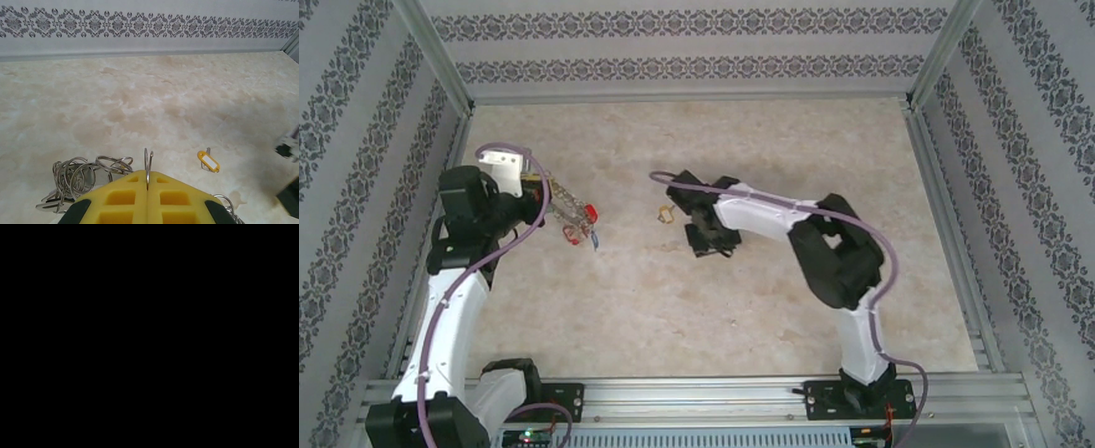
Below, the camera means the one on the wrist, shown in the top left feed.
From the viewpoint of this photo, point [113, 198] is 7.2 cm away.
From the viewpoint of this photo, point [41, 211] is 26.4 cm away.
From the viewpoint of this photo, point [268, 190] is 35.2 cm away.
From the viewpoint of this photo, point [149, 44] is 56.9 cm away.
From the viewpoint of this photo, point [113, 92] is 43.4 cm away.
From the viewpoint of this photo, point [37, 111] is 36.5 cm away.
